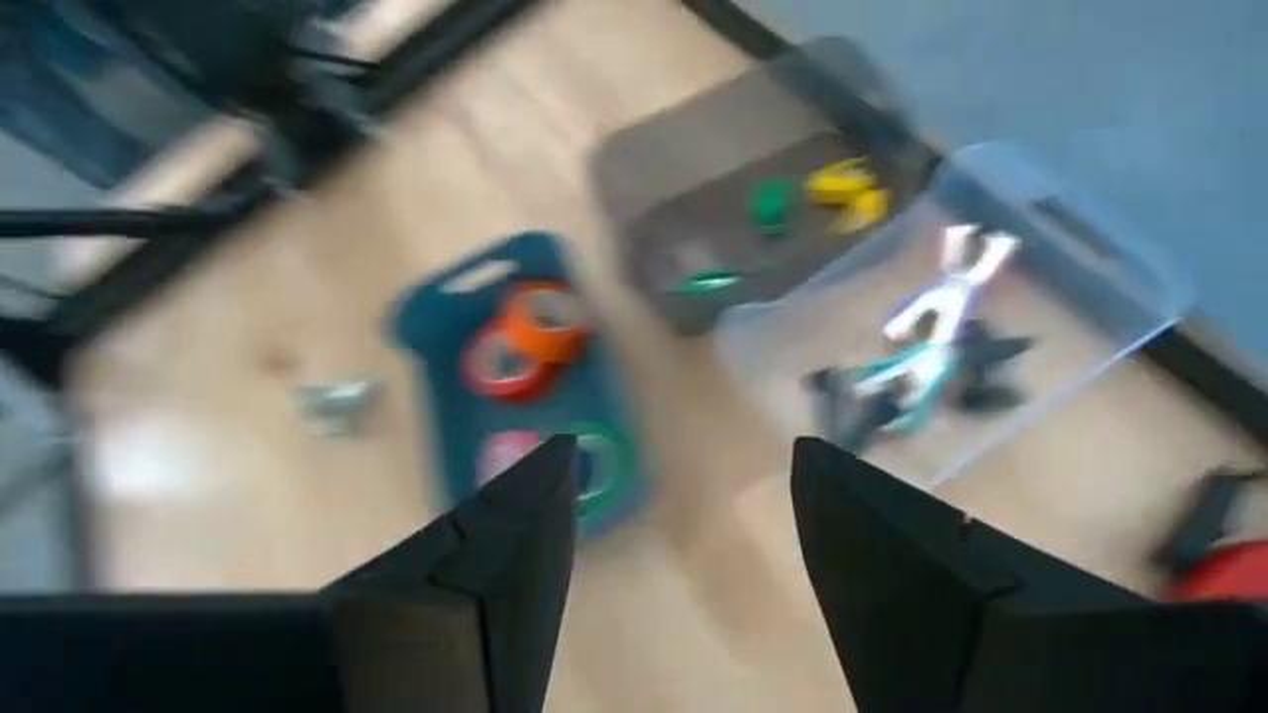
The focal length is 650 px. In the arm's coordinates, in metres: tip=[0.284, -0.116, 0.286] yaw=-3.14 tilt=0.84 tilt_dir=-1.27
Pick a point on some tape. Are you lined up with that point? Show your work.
Tape: at (543, 313)
Where the gripper would land if lowered straight down: (811, 594)
Error right in the image ~ -0.161 m
Error up in the image ~ 0.186 m
Image right, in the arm's axes = (cos(yaw), sin(yaw)) = (cos(-3.14), sin(-3.14)) = (-1.000, -0.002)
Image up, in the arm's axes = (-sin(yaw), cos(yaw)) = (0.002, -1.000)
Move = error right * image right + error up * image up = -0.161 * (-1.000, -0.002) + 0.186 * (0.002, -1.000) = (0.161, -0.186) m
Target = tip + move = (0.284, -0.116) + (0.161, -0.186) = (0.445, -0.302) m
Distance to move = sqrt(0.161**2 + (-0.186)**2) = 0.246 m
Lined up (within 0.02 m)? 0.246 >= 0.02, so no
